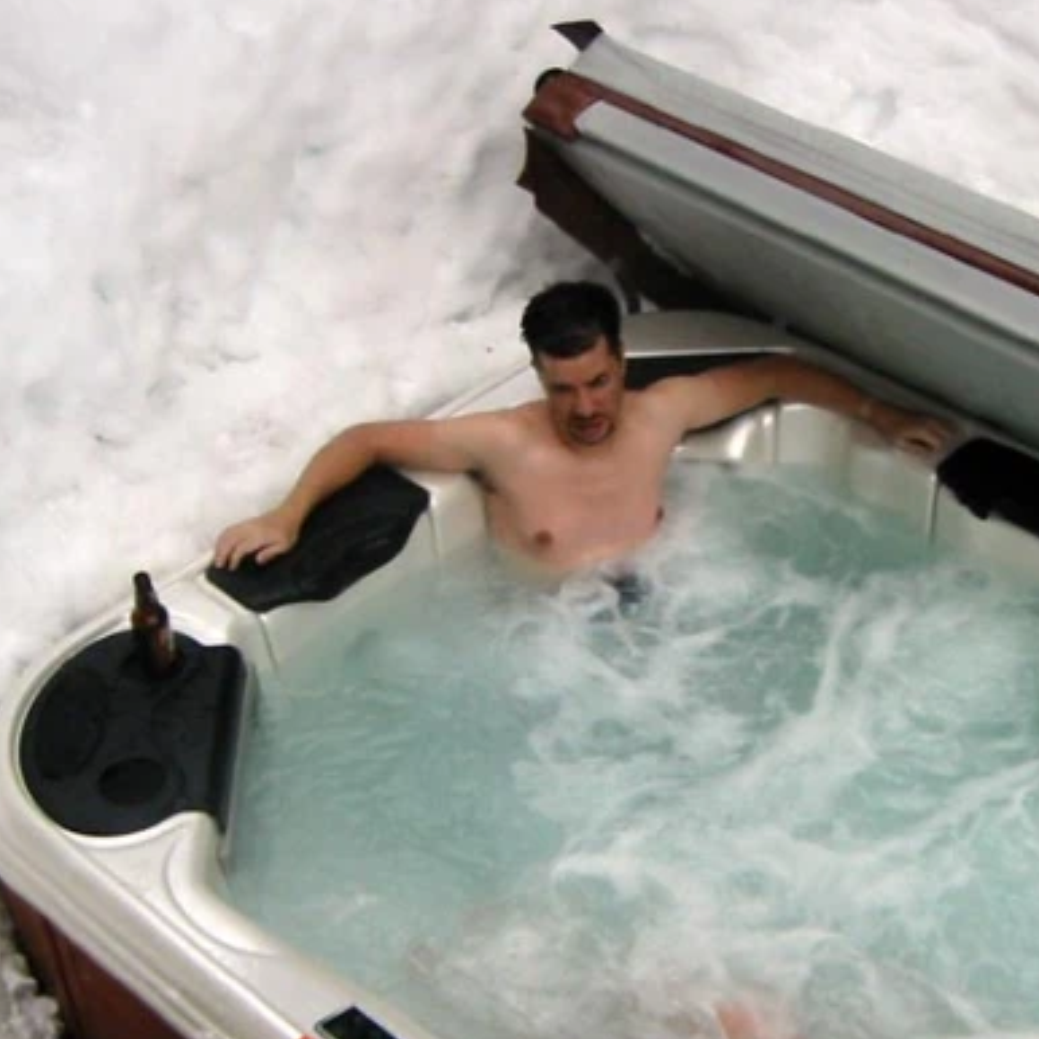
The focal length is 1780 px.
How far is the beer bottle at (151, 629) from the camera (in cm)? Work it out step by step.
Endpoints: (135, 573), (165, 675)
Physical span ≈ 14.0 cm
Apparent span = √((165 − 135)² + (675 − 573)²) = 106 px
Distance = focal length × physical span / apparent span = 1780 × 14.0 / 106 = 235.1 cm
